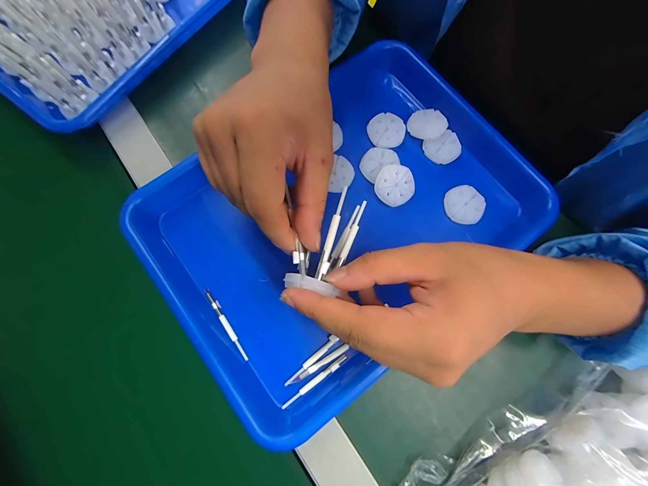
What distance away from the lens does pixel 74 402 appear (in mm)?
610

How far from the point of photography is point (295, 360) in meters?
0.240

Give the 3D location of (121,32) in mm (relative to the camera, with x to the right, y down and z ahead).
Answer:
(-211, -219, 290)

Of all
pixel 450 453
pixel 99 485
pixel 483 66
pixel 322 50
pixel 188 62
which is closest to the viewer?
pixel 322 50

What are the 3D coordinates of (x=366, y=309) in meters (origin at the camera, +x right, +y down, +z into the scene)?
(0.023, 0.036, 0.149)

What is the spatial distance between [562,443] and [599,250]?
14.7 centimetres

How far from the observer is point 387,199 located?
267 millimetres

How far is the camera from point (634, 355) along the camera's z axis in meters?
0.179

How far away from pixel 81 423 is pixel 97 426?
31 millimetres

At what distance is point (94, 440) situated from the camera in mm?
593

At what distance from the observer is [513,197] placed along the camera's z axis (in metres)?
0.277

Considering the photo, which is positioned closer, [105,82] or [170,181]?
[170,181]

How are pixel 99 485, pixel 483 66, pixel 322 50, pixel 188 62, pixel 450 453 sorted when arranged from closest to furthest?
pixel 322 50
pixel 450 453
pixel 483 66
pixel 188 62
pixel 99 485

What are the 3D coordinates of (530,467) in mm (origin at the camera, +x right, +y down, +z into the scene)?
(152, 166, 206)

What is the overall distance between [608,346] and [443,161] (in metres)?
0.193

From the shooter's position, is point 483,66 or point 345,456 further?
point 483,66

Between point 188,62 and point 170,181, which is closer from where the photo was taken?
point 170,181

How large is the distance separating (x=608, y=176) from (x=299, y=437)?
313 millimetres

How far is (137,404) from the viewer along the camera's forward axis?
25.67 inches

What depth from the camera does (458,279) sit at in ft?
0.507

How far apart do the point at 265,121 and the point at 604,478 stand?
0.323m

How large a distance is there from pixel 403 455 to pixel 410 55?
0.378 meters

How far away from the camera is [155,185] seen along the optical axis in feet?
0.817
